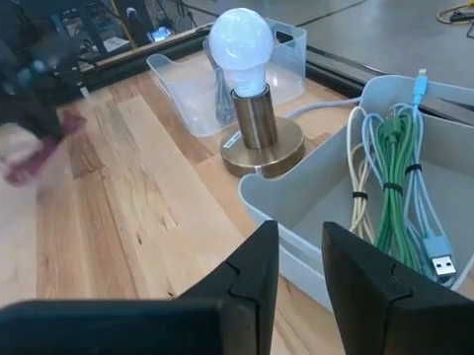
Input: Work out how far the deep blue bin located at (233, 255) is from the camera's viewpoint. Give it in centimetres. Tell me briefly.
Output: I can't spot any deep blue bin.
Input: Where in the image do you see a white bin, and how far from the camera (in centimetres)?
Output: (467, 187), 28.2 cm
